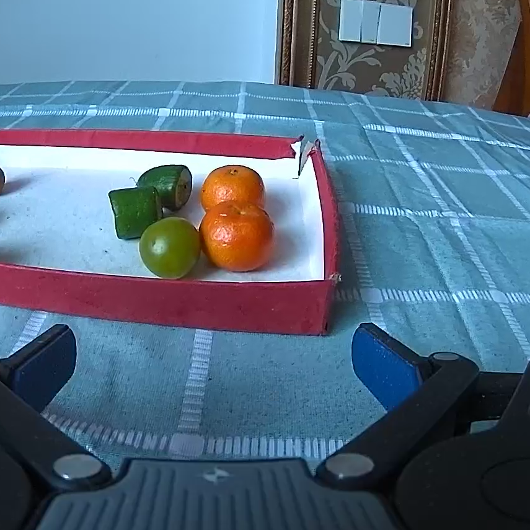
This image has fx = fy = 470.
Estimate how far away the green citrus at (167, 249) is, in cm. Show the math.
True size ≈ 3.4 cm
Edge pixels: (140, 255), (200, 242)
Size in the image = √((200 - 140)² + (255 - 242)²) = 61 px
Depth = focal length · true size / size in the image = 470 · 3.4 / 61 = 26.2 cm
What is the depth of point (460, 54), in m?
0.983
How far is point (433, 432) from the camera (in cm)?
6.4
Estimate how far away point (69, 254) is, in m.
0.281
